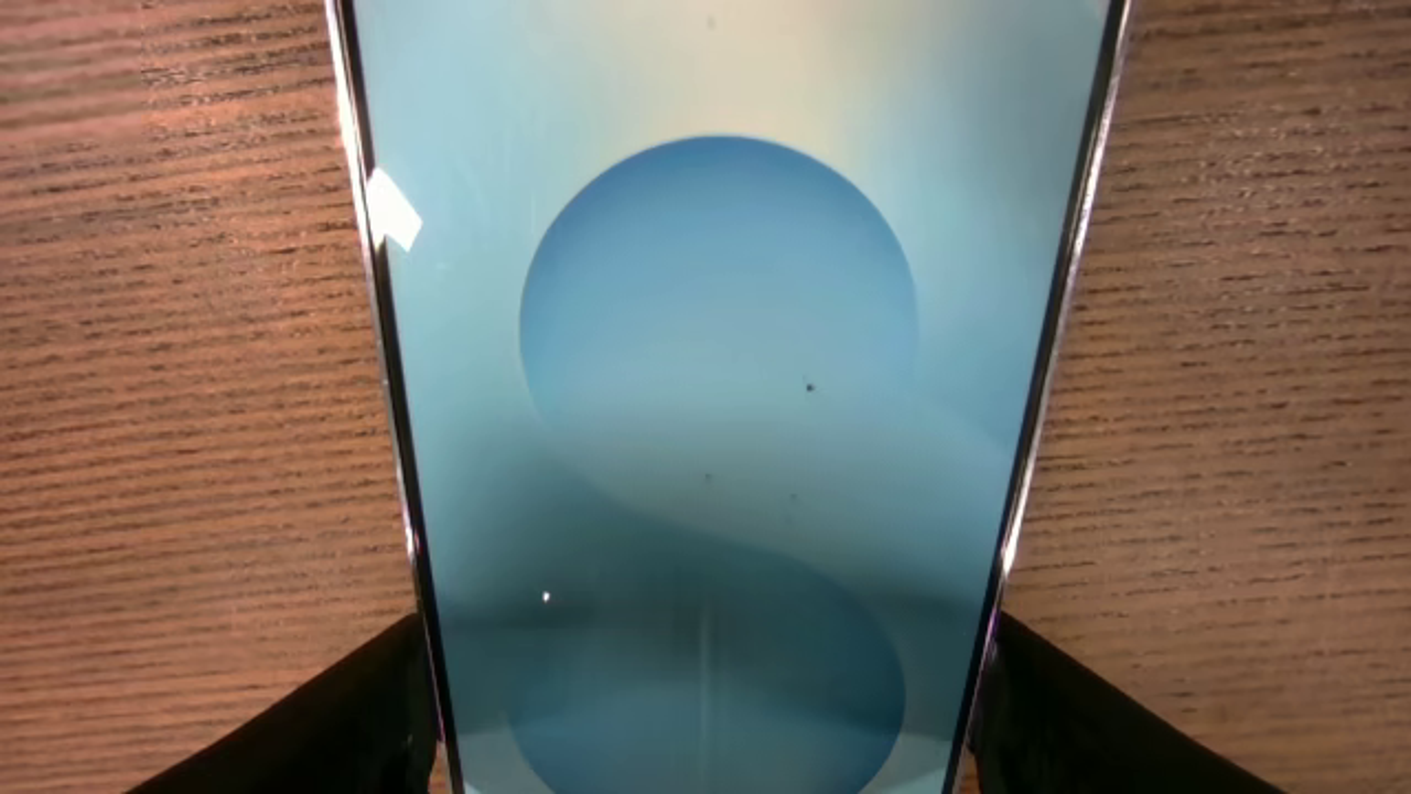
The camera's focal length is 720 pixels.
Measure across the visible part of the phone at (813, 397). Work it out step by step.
True span ≈ 7.2 cm
Endpoints: (389, 397), (1043, 397)
Span in the image = 1043 - 389 = 654 px
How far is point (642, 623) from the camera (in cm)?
8.7
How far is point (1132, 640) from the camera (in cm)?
10.1
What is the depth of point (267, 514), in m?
0.09
